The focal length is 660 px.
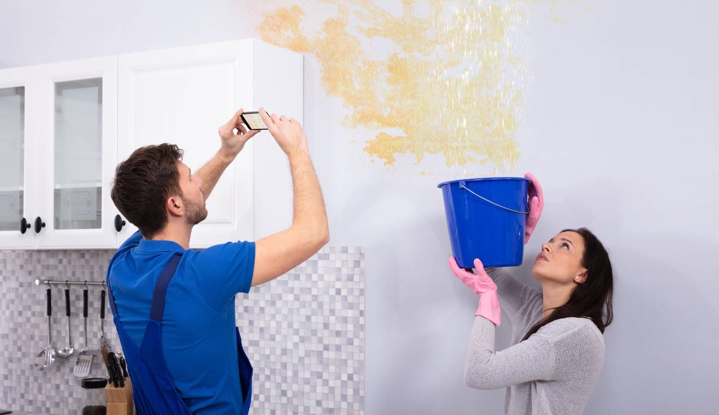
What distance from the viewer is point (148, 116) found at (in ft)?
7.54

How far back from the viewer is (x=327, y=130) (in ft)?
7.82

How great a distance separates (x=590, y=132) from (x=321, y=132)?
0.93 meters

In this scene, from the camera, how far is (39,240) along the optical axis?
2453 mm

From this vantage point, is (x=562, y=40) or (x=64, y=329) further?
(x=64, y=329)

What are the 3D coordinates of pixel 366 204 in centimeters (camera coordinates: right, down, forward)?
(2, -1, 233)

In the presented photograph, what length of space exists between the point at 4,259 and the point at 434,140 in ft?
6.70

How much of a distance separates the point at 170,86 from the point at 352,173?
0.70 m

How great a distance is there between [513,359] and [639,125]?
32.4 inches

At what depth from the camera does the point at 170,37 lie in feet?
8.77

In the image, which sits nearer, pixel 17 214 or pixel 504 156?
pixel 504 156

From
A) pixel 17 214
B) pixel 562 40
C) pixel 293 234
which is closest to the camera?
pixel 293 234

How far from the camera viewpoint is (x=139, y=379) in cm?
169

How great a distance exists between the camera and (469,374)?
1.79 m

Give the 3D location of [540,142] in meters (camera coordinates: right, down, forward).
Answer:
(0.58, -0.21, 2.09)

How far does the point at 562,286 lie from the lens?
1.87 metres

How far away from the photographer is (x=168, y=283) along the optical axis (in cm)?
157

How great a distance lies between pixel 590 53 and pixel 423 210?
73cm

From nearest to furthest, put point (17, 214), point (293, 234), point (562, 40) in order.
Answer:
1. point (293, 234)
2. point (562, 40)
3. point (17, 214)

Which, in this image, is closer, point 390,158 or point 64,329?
point 390,158

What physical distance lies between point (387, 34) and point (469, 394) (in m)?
1.26

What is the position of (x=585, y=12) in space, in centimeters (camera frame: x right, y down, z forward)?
(71, -61, 205)

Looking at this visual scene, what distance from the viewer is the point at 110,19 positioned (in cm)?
280
